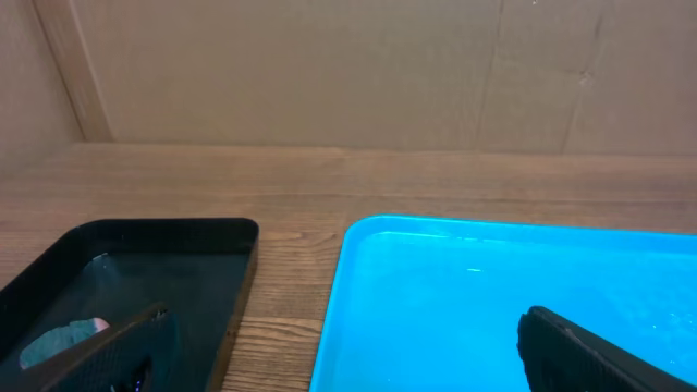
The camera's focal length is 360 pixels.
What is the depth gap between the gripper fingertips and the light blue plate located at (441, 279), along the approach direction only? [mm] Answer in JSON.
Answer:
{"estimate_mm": 197}
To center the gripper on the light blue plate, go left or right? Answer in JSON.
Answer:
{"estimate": "right"}
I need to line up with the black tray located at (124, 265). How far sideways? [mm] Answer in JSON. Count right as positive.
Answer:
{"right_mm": -229}
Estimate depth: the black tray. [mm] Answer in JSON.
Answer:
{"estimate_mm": 356}
